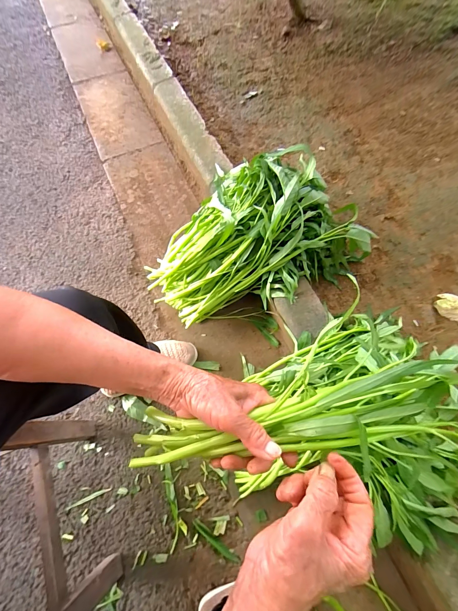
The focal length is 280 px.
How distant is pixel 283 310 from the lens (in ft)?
2.10

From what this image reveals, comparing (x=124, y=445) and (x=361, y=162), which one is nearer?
(x=124, y=445)

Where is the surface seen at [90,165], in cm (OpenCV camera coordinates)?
(-49.8, -50.6, 102.7)

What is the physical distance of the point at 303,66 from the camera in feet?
3.57

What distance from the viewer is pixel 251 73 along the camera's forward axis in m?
1.06

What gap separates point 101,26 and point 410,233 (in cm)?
175.3

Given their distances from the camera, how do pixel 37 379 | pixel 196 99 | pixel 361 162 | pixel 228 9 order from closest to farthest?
1. pixel 37 379
2. pixel 361 162
3. pixel 196 99
4. pixel 228 9

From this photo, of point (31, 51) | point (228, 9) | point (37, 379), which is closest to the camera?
point (37, 379)

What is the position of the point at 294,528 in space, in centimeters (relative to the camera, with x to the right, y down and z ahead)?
(4.5, 15.1, 19.3)

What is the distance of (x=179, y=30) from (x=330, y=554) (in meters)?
1.65

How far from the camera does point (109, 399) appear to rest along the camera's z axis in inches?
26.97

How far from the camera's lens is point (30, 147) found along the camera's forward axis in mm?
1075

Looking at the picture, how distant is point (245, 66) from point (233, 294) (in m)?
0.96

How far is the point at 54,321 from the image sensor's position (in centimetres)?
24.4

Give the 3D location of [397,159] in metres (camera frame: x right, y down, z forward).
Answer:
(0.553, -0.480, 0.934)

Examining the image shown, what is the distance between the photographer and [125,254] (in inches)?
34.01

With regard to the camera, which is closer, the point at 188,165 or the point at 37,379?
the point at 37,379

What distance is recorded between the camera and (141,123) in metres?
1.12

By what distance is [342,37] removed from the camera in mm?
1142

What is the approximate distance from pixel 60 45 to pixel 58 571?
207.5cm

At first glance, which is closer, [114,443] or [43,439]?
[43,439]

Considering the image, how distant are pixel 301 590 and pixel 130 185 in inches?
42.46

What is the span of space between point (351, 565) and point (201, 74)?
4.597 ft
